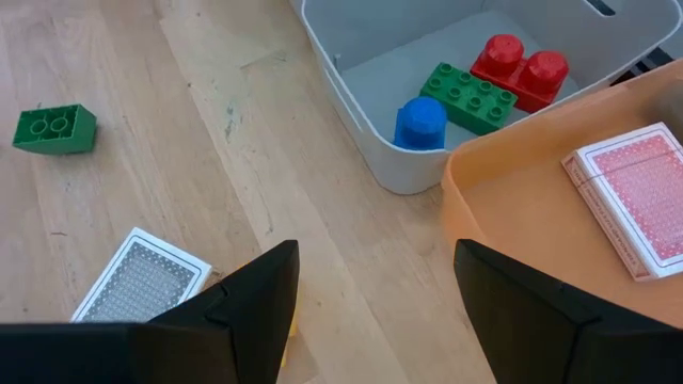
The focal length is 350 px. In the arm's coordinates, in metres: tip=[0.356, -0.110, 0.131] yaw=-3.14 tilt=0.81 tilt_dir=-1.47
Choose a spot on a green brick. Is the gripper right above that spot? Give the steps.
Green brick: pixel (477, 102)
Going straight down, the gripper lands at: (377, 305)
Error right in the image ≈ 0.077 m
Error up in the image ≈ 0.137 m
Image right, in the arm's axes = (cos(yaw), sin(yaw)) = (cos(-3.14), sin(-3.14)) = (-1.000, -0.002)
Image up, in the arm's axes = (-sin(yaw), cos(yaw)) = (0.002, -1.000)
Move = error right × image right + error up × image up = 0.077 × (-1.000, -0.002) + 0.137 × (0.002, -1.000) = (-0.077, -0.137) m
Goal = tip + move = (0.356, -0.110) + (-0.077, -0.137) = (0.279, -0.247) m
Length of the move = √((-0.077)² + (-0.137)²) = 0.157 m
Lined up (within 0.02 m)? 0.157 ≥ 0.02, so no
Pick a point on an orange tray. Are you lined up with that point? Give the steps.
Orange tray: pixel (515, 208)
Going straight down, the gripper lands at: (377, 305)
Error right in the image ≈ 0.097 m
Error up in the image ≈ 0.064 m
Image right, in the arm's axes = (cos(yaw), sin(yaw)) = (cos(-3.14), sin(-3.14)) = (-1.000, -0.002)
Image up, in the arm's axes = (-sin(yaw), cos(yaw)) = (0.002, -1.000)
Move = error right × image right + error up × image up = 0.097 × (-1.000, -0.002) + 0.064 × (0.002, -1.000) = (-0.097, -0.064) m
Goal = tip + move = (0.356, -0.110) + (-0.097, -0.064) = (0.259, -0.174) m
Length of the move = √((-0.097)² + (-0.064)²) = 0.116 m
Lined up (within 0.02 m)? 0.116 ≥ 0.02, so no
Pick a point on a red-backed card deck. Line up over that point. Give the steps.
Red-backed card deck: pixel (624, 170)
Going straight down, the gripper lands at: (377, 305)
Error right in the image ≈ 0.163 m
Error up in the image ≈ 0.081 m
Image right, in the arm's axes = (cos(yaw), sin(yaw)) = (cos(-3.14), sin(-3.14)) = (-1.000, -0.002)
Image up, in the arm's axes = (-sin(yaw), cos(yaw)) = (0.002, -1.000)
Move = error right × image right + error up × image up = 0.163 × (-1.000, -0.002) + 0.081 × (0.002, -1.000) = (-0.163, -0.081) m
Goal = tip + move = (0.356, -0.110) + (-0.163, -0.081) = (0.193, -0.191) m
Length of the move = √((-0.163)² + (-0.081)²) = 0.182 m
Already lined up (within 0.02 m)? 0.182 ≥ 0.02, so no
